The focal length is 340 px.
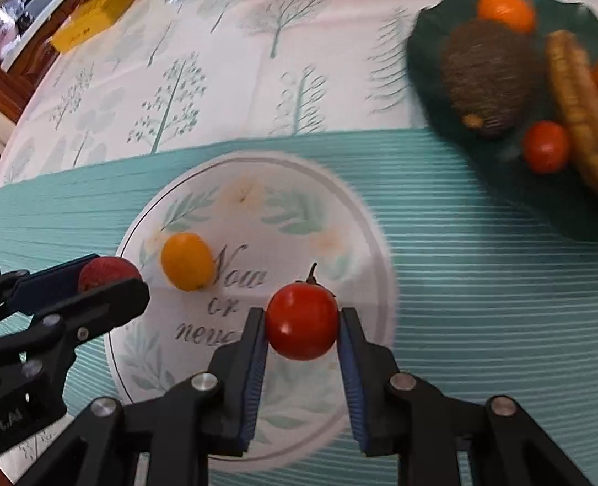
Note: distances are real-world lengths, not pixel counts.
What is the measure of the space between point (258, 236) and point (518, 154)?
0.532 ft

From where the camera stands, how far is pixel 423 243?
173 mm

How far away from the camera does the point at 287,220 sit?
20.1cm

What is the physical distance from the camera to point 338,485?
142mm

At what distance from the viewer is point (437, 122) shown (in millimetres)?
165

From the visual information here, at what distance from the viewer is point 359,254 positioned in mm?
181

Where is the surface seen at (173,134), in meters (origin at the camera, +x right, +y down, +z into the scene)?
(-0.106, -0.091, 0.261)

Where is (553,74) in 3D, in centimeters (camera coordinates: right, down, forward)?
(15.7, -10.1, 14.3)

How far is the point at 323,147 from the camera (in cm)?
21.2

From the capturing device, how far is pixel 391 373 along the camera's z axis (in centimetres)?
8.5

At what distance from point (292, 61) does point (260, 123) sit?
0.225 feet

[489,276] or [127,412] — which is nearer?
[127,412]

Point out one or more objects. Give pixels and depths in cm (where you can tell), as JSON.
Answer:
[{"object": "green dish", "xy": [438, 31]}, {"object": "white plate", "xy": [355, 202], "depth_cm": 19.2}, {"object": "tomato", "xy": [303, 327], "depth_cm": 11.2}]

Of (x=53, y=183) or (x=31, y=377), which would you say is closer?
(x=31, y=377)

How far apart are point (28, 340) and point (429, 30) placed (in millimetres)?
281

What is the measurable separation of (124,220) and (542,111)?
0.307 meters

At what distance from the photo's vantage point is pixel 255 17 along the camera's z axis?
294 mm

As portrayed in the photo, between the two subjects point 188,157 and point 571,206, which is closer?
point 571,206
